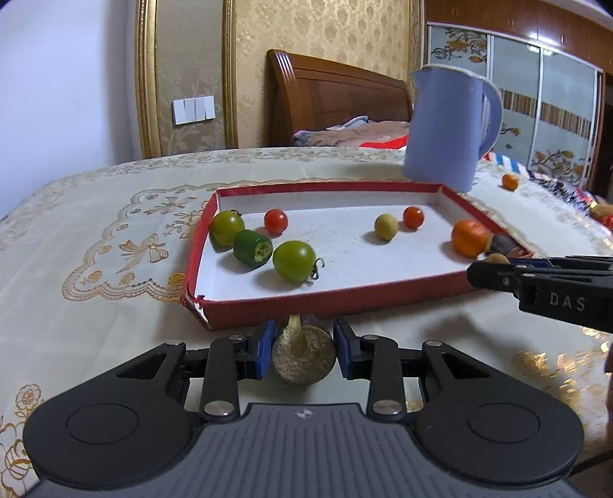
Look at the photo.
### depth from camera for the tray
approx. 9.9 inches

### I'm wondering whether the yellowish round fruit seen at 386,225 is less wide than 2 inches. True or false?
true

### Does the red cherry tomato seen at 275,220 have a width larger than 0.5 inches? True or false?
true

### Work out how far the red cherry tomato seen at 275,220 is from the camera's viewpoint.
approx. 11.6 inches

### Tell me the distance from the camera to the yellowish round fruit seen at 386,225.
approx. 11.4 inches

